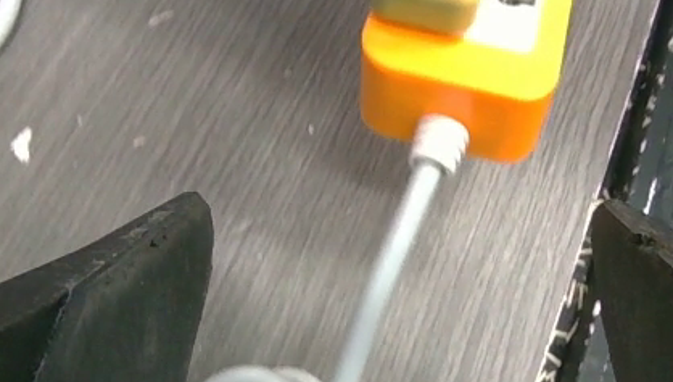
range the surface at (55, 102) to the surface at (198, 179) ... 2.2in
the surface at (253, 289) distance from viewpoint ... 9.3in
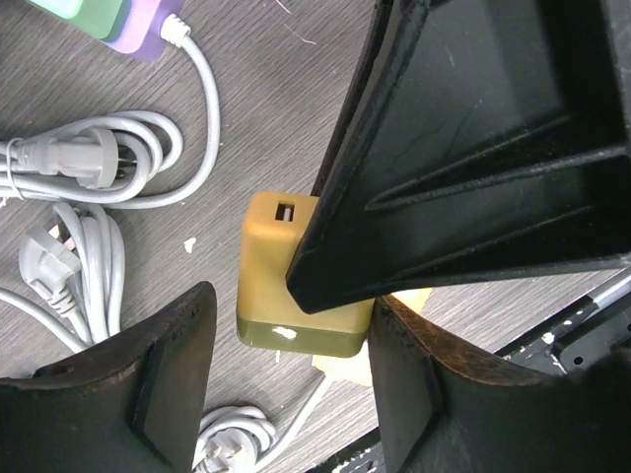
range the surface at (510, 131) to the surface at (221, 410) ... 11.1in
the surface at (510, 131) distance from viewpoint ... 3.3in
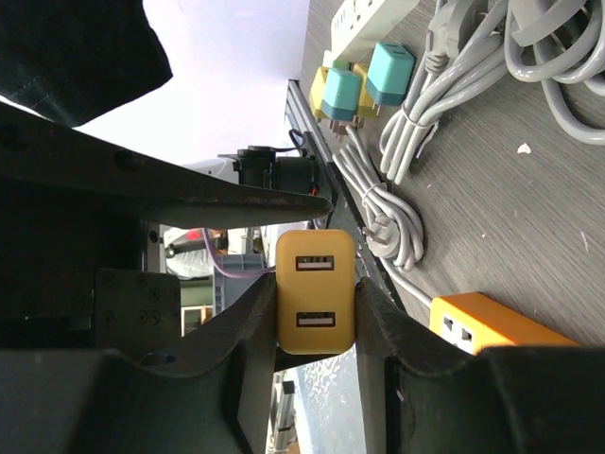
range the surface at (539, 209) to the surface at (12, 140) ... 9.2in
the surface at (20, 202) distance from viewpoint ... 5.0in
